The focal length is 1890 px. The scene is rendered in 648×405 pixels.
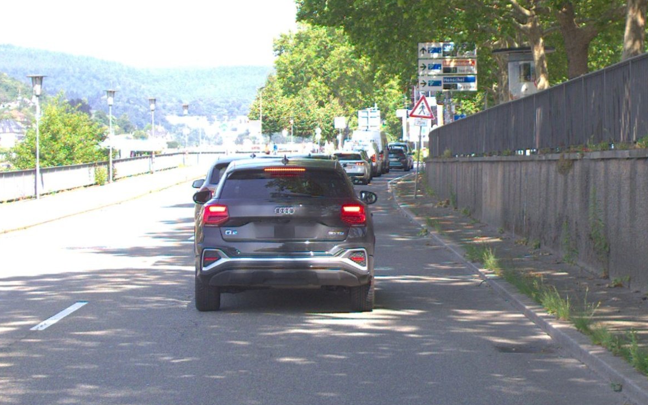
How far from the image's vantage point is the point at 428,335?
652 inches

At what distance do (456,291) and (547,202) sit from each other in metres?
8.74

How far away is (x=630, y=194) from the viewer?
2107cm

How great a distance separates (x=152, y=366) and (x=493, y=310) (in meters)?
6.08

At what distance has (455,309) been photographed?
19.3 metres

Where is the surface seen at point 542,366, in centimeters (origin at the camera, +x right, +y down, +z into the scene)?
(163, 121, 1408)

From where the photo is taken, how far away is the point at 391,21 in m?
61.8

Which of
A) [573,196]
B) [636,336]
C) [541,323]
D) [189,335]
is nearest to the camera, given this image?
[636,336]

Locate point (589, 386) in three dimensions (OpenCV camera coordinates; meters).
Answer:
(1.81, 1.25, 12.89)

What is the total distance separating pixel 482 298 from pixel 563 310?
335 centimetres

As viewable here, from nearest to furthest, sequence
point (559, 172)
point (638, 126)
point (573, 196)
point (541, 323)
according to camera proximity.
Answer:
point (541, 323) → point (638, 126) → point (573, 196) → point (559, 172)

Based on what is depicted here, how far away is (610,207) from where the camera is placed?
72.8 ft

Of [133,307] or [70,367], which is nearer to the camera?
[70,367]

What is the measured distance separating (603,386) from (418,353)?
2403 millimetres

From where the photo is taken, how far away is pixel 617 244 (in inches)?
843

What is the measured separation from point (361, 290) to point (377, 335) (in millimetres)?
1952

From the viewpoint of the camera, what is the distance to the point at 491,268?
24774mm

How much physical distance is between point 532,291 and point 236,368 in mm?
6841

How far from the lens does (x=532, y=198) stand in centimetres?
3251

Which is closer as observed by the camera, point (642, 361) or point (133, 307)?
point (642, 361)

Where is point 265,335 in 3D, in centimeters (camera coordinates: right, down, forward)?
(-51, 115, 1650)

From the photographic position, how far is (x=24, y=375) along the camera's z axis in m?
13.3
